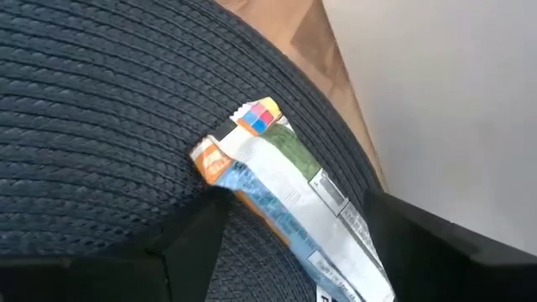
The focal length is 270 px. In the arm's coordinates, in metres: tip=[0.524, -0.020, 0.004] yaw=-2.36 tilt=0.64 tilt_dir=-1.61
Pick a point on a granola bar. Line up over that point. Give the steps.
Granola bar: pixel (286, 201)
Where the gripper would land: (295, 199)
Offset right in the picture: about -0.010 m
Offset up in the picture: about 0.001 m
Picture right, in the arm's axes = (cos(yaw), sin(yaw)) = (cos(-2.36), sin(-2.36)) = (-0.710, -0.704)
Picture up, in the arm's axes = (-sin(yaw), cos(yaw)) = (0.704, -0.710)
Move = offset right * picture right + offset up * picture up = -0.010 * (-0.710, -0.704) + 0.001 * (0.704, -0.710) = (0.008, 0.006) m
Target = tip + move = (0.524, -0.020) + (0.008, 0.006) = (0.532, -0.014) m
Length of the move = sqrt(0.008^2 + 0.006^2) = 0.010 m
Lined up before the move (within 0.02 m)? 0.010 < 0.02, so yes
